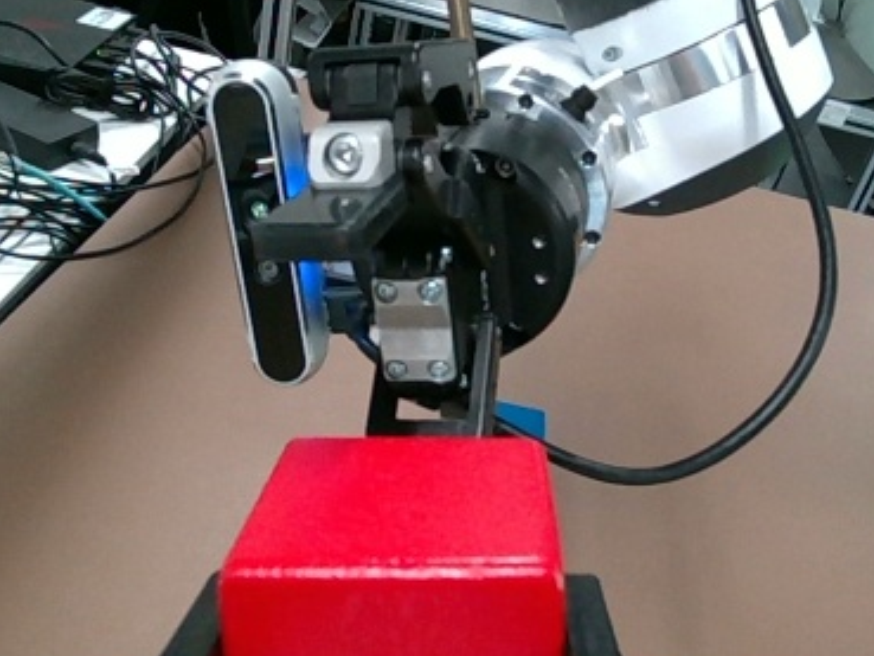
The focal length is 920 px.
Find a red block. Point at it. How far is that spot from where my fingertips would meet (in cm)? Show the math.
Where the fingertips would meet: at (402, 622), depth ~ 16.4 cm
Red block: at (391, 574), depth ~ 13.0 cm
Forward = object depth - fingertip depth = 13.0 - 16.4 = -3.4 cm
Right of the fingertips ~ 0.1 cm
Down from the fingertips ~ -2.0 cm
Distance = sqrt(forward**2 + right**2 + down**2) = sqrt((-3.4)**2 + 0.1**2 + (-2.0)**2) = 3.9 cm
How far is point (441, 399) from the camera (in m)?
0.31
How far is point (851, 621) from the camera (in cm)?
71.2
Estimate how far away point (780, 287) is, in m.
1.17
